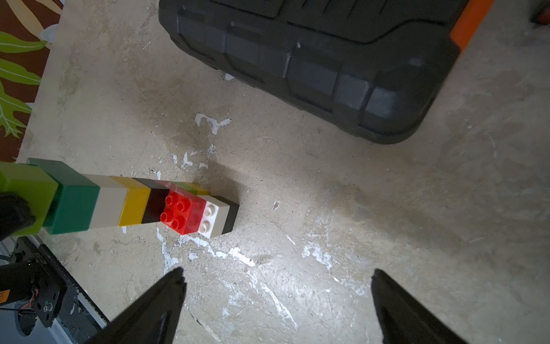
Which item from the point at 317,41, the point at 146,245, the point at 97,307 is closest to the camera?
the point at 317,41

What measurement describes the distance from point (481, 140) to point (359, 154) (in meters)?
0.089

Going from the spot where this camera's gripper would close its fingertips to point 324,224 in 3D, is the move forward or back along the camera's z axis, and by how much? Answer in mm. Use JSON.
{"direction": "forward", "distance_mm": 95}

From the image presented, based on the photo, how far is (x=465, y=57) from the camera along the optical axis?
16.2 cm

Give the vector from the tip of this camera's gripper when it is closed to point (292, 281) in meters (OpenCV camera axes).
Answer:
(0.019, 0.053, 0.100)

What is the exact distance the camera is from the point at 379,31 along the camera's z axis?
0.378 ft

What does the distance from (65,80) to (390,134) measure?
63.6 cm

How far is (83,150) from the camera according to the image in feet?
1.204

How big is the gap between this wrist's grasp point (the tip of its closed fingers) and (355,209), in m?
0.116

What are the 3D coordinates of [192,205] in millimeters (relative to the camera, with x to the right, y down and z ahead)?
(-76, 31, 181)

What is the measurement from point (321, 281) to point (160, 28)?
417 mm

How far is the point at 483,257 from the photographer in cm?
14.5

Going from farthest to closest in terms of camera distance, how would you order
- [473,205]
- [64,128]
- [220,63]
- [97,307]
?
[64,128] > [97,307] > [220,63] > [473,205]

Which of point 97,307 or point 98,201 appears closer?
point 98,201

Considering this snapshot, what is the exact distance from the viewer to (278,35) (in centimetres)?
14.2

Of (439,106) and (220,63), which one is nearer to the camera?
(439,106)

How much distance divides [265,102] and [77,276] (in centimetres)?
42.4

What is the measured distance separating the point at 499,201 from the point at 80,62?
0.678 meters

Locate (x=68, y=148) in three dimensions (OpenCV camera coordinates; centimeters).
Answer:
(-41.5, -4.2, 39.0)

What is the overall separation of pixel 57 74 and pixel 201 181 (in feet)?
1.626

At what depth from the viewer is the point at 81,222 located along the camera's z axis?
0.439 ft

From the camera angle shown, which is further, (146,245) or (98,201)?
(146,245)

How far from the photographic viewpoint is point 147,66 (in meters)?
0.320

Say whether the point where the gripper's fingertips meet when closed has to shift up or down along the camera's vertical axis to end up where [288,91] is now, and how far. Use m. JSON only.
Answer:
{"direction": "up", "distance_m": 0.111}

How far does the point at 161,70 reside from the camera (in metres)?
0.307

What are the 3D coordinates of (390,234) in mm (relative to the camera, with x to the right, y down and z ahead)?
(102, 52, 169)

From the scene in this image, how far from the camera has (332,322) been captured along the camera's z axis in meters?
0.178
